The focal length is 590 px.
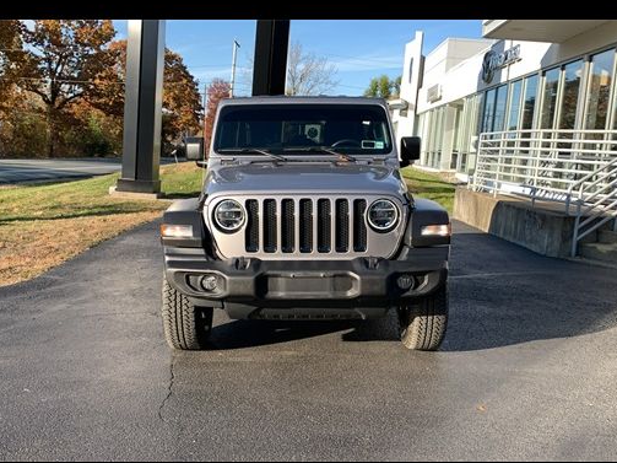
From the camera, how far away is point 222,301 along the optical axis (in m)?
4.08

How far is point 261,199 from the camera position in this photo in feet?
13.7

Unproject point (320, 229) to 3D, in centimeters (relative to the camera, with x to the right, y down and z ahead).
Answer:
(9, -2, 418)

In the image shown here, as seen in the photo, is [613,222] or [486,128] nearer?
[613,222]

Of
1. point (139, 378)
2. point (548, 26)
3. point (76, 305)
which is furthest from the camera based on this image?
point (548, 26)

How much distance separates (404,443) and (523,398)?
1.13 m

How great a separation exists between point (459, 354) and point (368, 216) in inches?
59.0

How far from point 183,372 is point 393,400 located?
153 centimetres

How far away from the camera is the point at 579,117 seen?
13.5 meters

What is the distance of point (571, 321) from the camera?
19.2 feet

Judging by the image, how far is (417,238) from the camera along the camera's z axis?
415cm

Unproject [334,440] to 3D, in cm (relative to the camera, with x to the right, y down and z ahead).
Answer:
(15, 119, 336)

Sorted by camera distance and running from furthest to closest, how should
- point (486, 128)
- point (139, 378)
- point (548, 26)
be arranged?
point (486, 128)
point (548, 26)
point (139, 378)

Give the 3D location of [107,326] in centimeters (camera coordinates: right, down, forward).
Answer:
(-182, 86, 537)

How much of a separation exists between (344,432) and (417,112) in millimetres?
36255

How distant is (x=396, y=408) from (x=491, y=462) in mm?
756

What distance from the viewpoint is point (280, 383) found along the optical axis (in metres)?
4.14

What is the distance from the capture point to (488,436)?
11.3 feet

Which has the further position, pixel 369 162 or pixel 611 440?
pixel 369 162

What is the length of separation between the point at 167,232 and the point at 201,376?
1058mm

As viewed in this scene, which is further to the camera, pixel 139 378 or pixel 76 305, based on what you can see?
pixel 76 305

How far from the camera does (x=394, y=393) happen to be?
4.01m

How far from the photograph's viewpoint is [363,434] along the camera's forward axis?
11.3 feet
